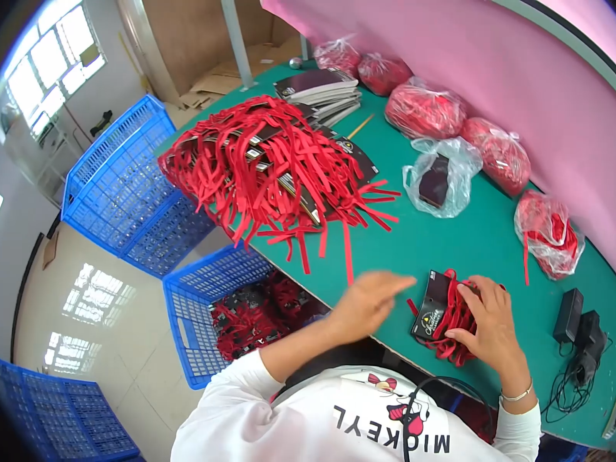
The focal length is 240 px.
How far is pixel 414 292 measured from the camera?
401mm

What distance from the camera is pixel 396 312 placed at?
1.285 ft

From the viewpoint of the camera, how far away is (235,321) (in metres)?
1.187

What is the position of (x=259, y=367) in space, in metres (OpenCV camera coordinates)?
(-0.089, 0.228, 0.346)

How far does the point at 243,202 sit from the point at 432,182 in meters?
0.519

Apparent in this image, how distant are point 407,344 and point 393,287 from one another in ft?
0.455

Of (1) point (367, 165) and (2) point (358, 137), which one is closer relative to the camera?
(1) point (367, 165)

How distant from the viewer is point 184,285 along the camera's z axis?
111.6 cm

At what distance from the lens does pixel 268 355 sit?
1.162ft

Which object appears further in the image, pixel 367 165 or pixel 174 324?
pixel 174 324

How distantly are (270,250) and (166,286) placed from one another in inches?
32.67

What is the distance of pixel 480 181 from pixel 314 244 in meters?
0.488

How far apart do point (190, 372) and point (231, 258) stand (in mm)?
563

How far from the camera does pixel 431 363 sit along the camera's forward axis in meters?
0.340

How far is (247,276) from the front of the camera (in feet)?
4.242

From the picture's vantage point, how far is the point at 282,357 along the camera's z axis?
0.344 meters

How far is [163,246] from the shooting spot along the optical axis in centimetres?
149.6

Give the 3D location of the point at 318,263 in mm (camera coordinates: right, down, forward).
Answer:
(19, 63, 452)

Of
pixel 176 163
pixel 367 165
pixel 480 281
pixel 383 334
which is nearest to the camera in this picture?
pixel 480 281

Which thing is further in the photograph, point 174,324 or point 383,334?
point 174,324

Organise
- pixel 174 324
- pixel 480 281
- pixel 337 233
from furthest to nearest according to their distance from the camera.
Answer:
pixel 174 324
pixel 337 233
pixel 480 281

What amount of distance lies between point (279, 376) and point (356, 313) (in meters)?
0.182

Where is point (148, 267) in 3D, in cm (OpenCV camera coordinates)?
(-125.5, 27.4, 151.3)
